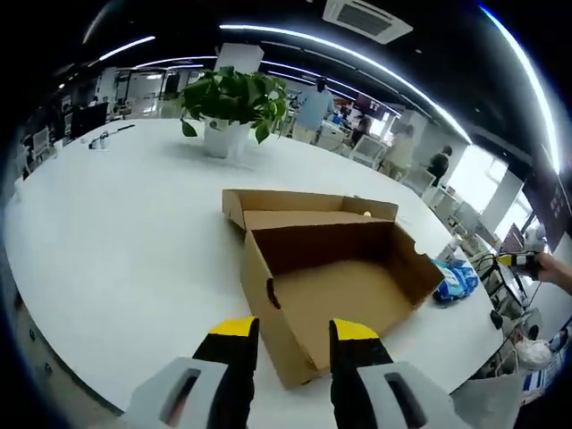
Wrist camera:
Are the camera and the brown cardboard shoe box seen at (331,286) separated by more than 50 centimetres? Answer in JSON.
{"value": false}
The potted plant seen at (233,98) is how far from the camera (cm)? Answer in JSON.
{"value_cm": 35.9}
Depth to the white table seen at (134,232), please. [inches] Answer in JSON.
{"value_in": 8.9}
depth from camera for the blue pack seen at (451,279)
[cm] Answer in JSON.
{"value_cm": 34.1}
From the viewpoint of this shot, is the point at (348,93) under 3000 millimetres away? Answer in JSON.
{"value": false}
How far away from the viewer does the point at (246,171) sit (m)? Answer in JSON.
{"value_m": 0.494}
